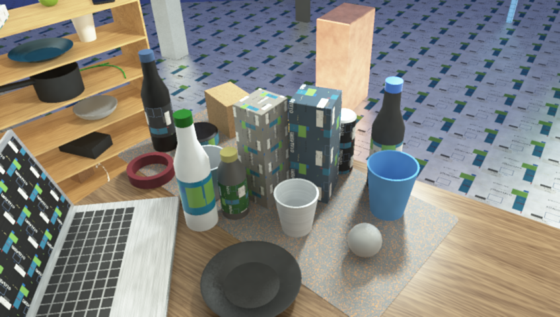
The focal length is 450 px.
[request] Which is at a greater distance from the camera, the bottle seen at (157, 105) or the cup seen at (389, 191)?
[reply] The bottle, it's more distant.
[request] Which is at a greater distance from the camera, pixel (131, 110) or the plate seen at (251, 280)?
[reply] Pixel (131, 110), it's more distant.
[request] Which is at a greater distance from the camera, pixel (327, 17) or pixel (83, 300)?
[reply] Pixel (327, 17), it's more distant.
[request] Which is at a greater distance from the camera, pixel (76, 234) or pixel (99, 76)?
[reply] Pixel (99, 76), it's more distant.
